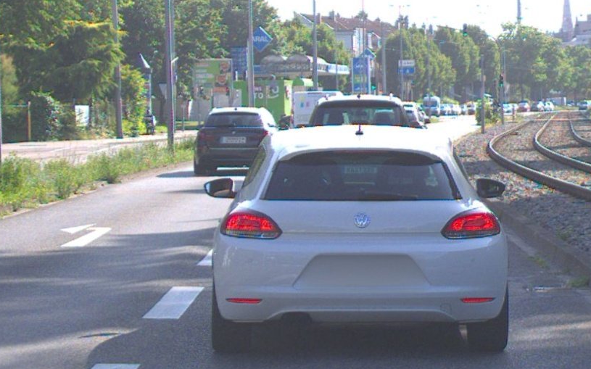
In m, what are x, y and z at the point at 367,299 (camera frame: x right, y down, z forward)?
(0.39, 0.63, 13.65)

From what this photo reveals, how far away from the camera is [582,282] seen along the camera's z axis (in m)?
21.6

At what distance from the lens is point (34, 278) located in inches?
894

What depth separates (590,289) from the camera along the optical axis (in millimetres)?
20487

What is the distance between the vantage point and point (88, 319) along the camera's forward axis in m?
18.3

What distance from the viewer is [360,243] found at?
548 inches

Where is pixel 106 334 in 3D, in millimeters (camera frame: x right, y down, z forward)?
(-1257, 997, 16729)

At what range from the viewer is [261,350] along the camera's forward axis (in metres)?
14.3

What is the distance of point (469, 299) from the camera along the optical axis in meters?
13.9

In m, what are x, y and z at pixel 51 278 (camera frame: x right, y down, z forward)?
(-2.21, 0.84, 22.71)

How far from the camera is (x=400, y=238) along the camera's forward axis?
1392 cm

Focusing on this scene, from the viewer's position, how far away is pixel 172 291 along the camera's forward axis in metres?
20.3
